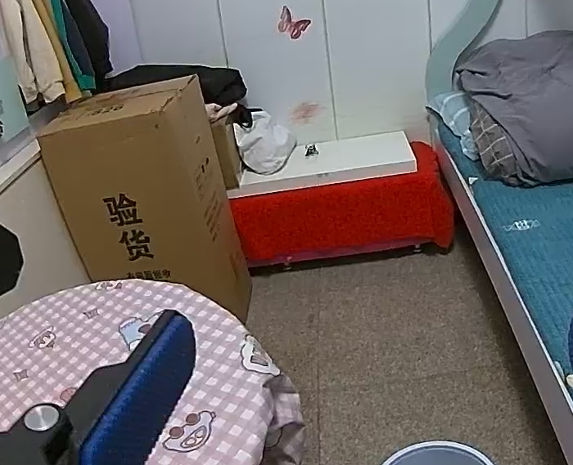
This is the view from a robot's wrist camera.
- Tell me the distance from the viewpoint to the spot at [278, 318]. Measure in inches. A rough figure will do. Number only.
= 69
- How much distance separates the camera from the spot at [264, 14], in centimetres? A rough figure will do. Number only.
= 179
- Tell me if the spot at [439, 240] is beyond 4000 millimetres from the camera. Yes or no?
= No
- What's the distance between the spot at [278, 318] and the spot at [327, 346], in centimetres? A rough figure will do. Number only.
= 24
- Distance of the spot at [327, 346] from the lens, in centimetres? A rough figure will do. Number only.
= 160
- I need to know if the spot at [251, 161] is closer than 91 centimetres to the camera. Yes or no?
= No
